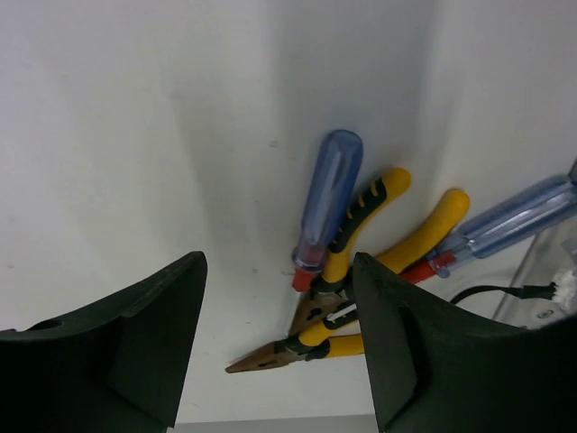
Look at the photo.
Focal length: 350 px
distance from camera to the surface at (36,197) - 7.2 inches
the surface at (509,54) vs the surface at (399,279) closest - the surface at (399,279)
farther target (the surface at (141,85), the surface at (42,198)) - the surface at (42,198)
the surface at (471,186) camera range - 7.1 inches
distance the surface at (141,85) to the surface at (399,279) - 4.9 inches
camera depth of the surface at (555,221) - 7.1 inches
